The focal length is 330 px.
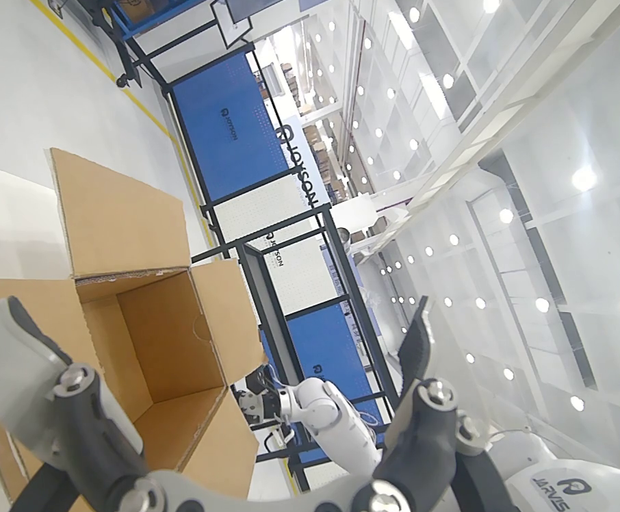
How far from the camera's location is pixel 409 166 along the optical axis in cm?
588.5

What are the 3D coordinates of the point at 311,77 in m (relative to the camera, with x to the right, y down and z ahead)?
(0.019, -2.934, 5.645)

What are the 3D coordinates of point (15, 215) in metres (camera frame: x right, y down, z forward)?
(-0.409, -0.061, 0.399)

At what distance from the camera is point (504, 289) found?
5441mm

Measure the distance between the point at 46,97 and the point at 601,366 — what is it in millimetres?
6221

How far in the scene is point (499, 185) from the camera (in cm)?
516.6

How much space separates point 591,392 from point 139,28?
6.633m

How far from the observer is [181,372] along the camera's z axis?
55.8cm

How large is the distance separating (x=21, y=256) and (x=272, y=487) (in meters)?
2.860

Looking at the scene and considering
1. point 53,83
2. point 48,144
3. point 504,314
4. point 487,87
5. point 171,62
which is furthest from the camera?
point 504,314

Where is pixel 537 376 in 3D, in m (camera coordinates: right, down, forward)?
(3.470, 1.829, 5.225)

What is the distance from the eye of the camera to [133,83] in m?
2.711

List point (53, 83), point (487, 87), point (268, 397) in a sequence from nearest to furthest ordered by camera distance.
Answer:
1. point (268, 397)
2. point (53, 83)
3. point (487, 87)

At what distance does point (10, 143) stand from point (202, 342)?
1.329 metres

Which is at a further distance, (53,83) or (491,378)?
(491,378)

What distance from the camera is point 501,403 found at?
18.347 feet

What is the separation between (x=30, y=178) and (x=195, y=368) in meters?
1.270

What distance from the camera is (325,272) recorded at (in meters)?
3.386

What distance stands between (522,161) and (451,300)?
8.371 ft

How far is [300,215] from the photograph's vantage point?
1181 millimetres

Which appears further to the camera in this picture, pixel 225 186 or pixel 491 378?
pixel 491 378

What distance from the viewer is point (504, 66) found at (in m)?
4.294

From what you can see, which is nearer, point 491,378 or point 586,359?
point 586,359
